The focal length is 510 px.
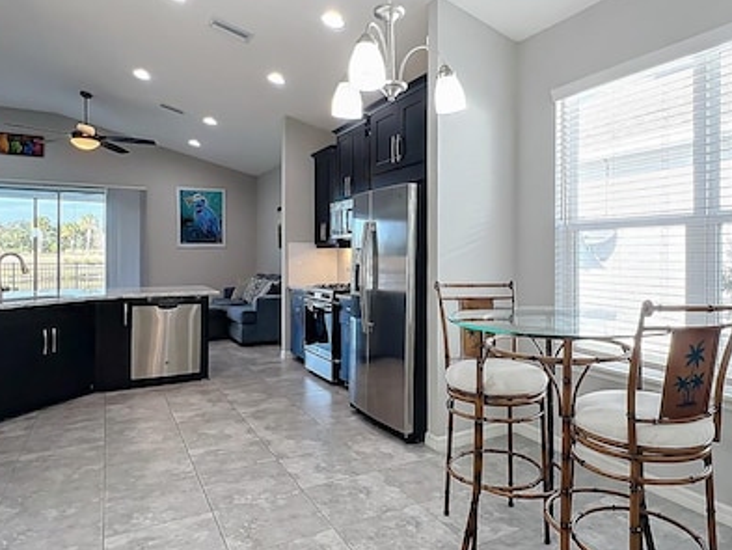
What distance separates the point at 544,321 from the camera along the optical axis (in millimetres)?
2123

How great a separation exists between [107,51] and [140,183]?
378 centimetres

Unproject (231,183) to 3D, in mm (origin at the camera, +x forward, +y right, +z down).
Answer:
(9586, -2369, -1679)

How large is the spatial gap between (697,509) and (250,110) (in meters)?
5.88

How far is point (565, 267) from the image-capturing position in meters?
3.29

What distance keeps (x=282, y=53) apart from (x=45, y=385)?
349 centimetres

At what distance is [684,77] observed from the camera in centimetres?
253

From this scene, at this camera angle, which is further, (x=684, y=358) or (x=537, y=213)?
(x=537, y=213)

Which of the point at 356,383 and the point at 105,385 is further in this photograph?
the point at 105,385

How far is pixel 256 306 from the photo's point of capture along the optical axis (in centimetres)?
782

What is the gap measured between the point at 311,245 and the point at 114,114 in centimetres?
368

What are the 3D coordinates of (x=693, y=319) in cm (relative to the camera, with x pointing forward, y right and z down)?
(257, 177, 24)

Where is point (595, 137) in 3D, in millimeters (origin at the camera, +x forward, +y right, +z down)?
(3077, 1467, -878)

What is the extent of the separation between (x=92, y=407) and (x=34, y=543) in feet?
7.76

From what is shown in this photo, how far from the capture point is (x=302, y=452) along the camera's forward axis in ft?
11.6

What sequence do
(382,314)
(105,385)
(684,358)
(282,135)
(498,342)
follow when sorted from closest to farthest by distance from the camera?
(684,358) < (498,342) < (382,314) < (105,385) < (282,135)

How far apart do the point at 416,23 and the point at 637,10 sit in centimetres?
154

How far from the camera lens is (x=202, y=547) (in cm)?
242

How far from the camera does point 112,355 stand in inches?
205

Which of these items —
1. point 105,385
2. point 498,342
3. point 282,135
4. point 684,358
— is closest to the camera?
point 684,358

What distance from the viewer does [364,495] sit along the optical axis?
2.86m

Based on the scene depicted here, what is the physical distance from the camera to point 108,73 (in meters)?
6.05

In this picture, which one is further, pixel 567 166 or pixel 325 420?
pixel 325 420
